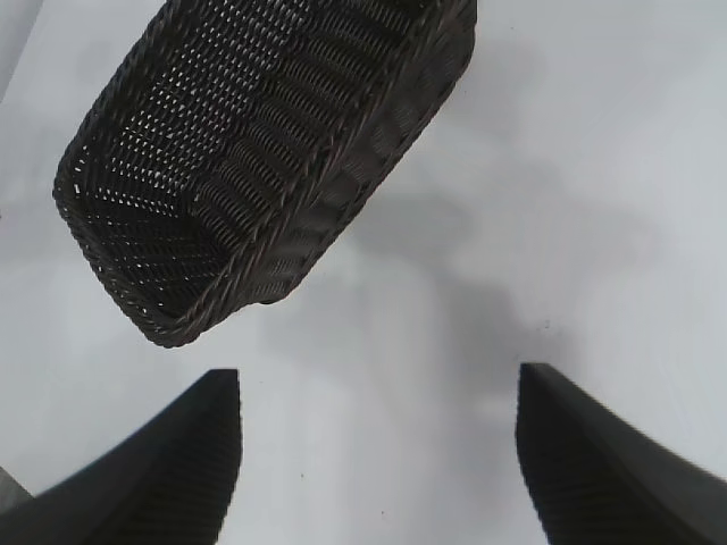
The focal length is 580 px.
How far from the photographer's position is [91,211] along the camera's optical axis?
0.38 metres

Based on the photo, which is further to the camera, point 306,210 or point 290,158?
point 290,158

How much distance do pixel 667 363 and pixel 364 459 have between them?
176mm

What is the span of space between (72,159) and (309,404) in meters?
0.22

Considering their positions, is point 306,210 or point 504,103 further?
point 504,103

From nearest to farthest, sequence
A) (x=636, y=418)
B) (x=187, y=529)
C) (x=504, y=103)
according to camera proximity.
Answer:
(x=187, y=529) → (x=636, y=418) → (x=504, y=103)

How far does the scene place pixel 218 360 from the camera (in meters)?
0.43

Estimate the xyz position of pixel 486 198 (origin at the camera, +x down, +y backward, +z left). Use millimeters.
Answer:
(-39, -366, -75)

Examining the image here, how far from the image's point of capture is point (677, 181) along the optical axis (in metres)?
0.32

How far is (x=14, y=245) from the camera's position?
1.921 feet

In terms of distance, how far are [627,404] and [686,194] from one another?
4.62 inches

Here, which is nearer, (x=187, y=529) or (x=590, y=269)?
(x=187, y=529)

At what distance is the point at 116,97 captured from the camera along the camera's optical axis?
375 mm

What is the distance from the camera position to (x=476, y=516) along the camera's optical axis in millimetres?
315

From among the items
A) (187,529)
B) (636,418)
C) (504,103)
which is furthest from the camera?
(504,103)

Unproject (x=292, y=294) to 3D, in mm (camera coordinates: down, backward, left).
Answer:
(24, -411, 53)

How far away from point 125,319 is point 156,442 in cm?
42.8

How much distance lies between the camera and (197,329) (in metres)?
0.32

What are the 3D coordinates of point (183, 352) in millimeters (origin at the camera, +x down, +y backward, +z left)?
(71, -446, 140)

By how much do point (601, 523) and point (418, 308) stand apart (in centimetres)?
28.0

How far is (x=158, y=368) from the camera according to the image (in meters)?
0.45

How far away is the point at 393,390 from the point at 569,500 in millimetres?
263

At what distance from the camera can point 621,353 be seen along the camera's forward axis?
1.006ft
